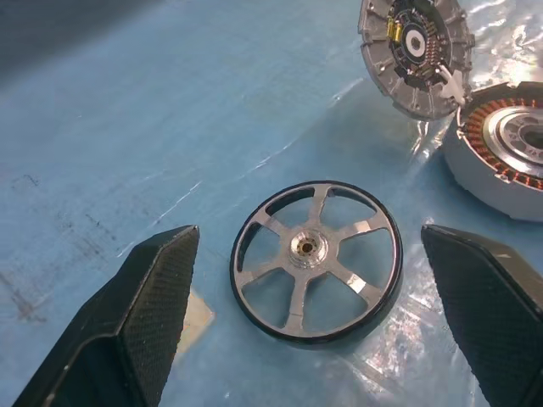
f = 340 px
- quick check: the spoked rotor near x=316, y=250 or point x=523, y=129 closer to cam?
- The nearer one is the spoked rotor near x=316, y=250.
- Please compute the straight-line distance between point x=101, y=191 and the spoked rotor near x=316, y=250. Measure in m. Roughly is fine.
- Close to 0.16 meters.
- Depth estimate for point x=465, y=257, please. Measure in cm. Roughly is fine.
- 8 centimeters or so.
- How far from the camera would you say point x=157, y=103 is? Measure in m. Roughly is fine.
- 0.27 meters or so.
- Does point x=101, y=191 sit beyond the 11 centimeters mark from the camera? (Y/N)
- Y.
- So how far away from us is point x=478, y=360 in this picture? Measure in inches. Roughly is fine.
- About 3 inches from the camera.
